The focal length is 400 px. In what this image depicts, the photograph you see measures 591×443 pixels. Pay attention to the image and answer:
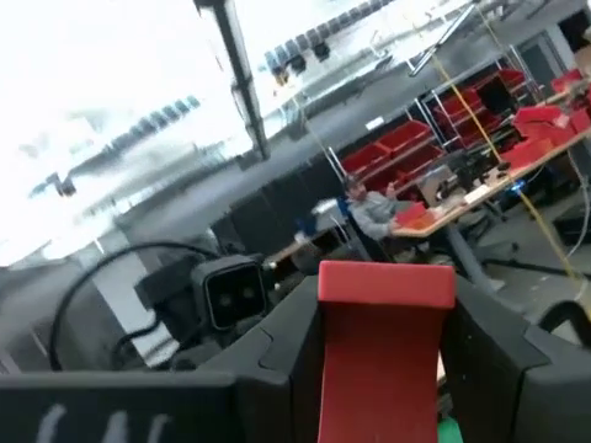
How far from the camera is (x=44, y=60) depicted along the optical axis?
297.0 centimetres

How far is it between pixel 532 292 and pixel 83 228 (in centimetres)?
430.0

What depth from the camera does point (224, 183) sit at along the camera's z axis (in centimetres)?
451.0

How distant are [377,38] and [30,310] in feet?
14.139

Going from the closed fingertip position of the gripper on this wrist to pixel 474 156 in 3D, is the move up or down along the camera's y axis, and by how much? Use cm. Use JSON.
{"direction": "up", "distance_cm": 45.1}

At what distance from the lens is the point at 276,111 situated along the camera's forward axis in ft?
14.274

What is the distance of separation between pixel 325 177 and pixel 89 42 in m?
2.363

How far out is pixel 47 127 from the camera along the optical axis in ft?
11.712

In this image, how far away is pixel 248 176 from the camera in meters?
4.484

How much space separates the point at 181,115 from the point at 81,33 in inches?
50.71

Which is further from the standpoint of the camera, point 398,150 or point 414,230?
point 398,150

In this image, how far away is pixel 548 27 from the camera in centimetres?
373.5

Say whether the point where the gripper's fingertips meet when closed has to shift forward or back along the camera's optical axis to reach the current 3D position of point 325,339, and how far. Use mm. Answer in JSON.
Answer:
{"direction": "back", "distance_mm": 19}

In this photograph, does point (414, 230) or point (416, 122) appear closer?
point (414, 230)

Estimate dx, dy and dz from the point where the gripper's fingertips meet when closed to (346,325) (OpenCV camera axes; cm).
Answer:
(-1.0, 0.4, -1.9)

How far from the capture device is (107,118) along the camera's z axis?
148.72 inches

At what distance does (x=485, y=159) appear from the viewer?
2519 millimetres

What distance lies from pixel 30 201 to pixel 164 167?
50.93 inches

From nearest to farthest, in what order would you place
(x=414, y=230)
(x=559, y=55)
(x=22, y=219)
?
1. (x=414, y=230)
2. (x=559, y=55)
3. (x=22, y=219)

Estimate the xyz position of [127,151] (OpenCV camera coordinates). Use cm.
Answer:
(-172.5, -72.1, 431.7)

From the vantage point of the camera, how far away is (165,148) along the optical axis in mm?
4459

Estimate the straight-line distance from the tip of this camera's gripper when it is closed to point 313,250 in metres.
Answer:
3.879

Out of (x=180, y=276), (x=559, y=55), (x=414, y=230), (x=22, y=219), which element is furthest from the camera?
(x=22, y=219)

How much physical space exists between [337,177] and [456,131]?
4.396 feet

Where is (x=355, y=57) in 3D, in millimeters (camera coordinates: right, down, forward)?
(632, -1721, 4132)

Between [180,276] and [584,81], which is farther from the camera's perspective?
[584,81]

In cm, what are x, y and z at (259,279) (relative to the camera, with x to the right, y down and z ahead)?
(-2.8, 4.7, 32.3)
